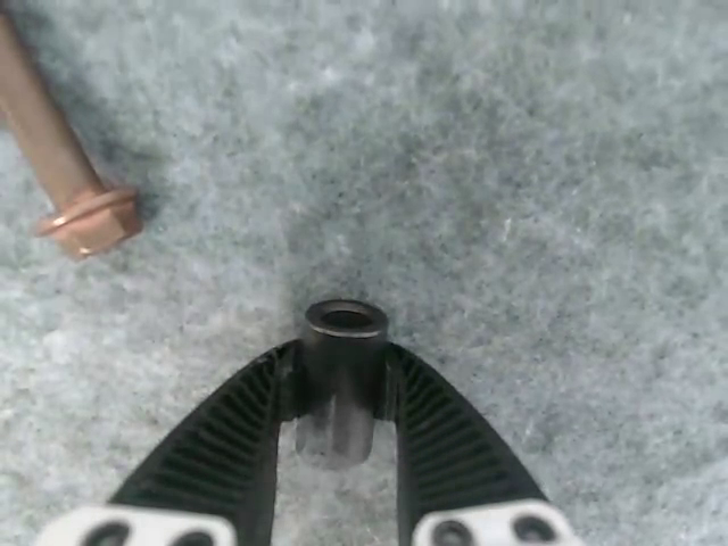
<question>Can you tell how far the point at (346, 449) is from the camera? (in cm)</question>
<answer>approx. 11.0 centimetres</answer>
<question>Looking at this photo, what's the depth of the upright sleeve seen at (338, 394)? (in cm)</question>
<answer>approx. 10.5 centimetres</answer>
<question>From where this photo was taken, how far away is the point at (364, 109)? (in cm)</question>
<answer>approx. 10.1 centimetres</answer>
<question>In the actual world, the upright sleeve seen at (338, 394) is how far from the point at (364, 109)? (in cm)</question>
<answer>approx. 5.7 centimetres</answer>
<question>the depth at the point at (190, 171)? (in cm)</question>
<answer>approx. 10.5 centimetres</answer>
<question>Find the real distance, not the image one, between the point at (27, 390) and the point at (306, 373). (in cm)</question>
<answer>approx. 7.0 centimetres</answer>
<question>Tell me the distance between the point at (615, 283) and the point at (190, 171). (in cm)</question>
<answer>approx. 9.4 centimetres</answer>
